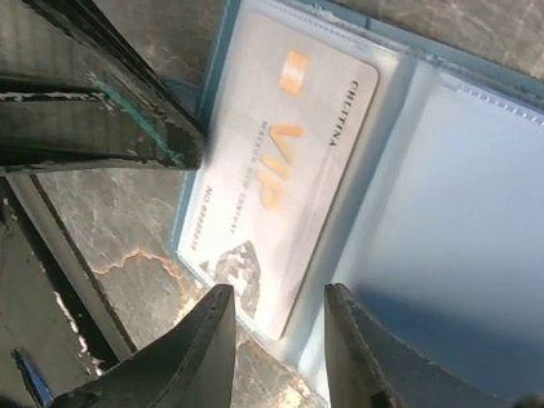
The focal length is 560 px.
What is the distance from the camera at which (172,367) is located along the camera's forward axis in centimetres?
8.7

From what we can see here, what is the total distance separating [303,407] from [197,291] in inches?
2.35

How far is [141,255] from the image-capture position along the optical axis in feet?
0.77

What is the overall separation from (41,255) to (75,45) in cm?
17.4

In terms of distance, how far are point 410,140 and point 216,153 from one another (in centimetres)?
6.9

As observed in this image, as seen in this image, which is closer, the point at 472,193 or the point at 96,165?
the point at 472,193

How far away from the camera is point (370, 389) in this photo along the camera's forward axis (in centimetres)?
7.7

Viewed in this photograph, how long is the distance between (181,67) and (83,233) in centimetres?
10.6

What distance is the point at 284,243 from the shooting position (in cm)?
16.0

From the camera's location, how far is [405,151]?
0.13m

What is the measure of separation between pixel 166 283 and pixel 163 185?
3.9 centimetres

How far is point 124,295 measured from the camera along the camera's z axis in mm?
246

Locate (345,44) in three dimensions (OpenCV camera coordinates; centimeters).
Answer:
(1.9, -4.0, 14.2)

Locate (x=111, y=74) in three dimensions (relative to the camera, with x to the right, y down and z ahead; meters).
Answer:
(-0.046, -0.037, 0.164)

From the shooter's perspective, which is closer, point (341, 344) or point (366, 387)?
point (366, 387)

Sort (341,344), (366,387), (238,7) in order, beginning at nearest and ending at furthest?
(366,387) → (341,344) → (238,7)

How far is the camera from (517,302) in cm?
11.5

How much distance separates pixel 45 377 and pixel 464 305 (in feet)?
0.85

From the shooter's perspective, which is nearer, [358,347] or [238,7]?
[358,347]

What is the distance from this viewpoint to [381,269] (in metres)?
0.14

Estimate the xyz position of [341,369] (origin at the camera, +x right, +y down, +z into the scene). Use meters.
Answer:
(0.013, 0.031, 0.103)

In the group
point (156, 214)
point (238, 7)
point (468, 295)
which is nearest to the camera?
point (468, 295)

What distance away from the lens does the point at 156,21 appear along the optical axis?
21.1cm
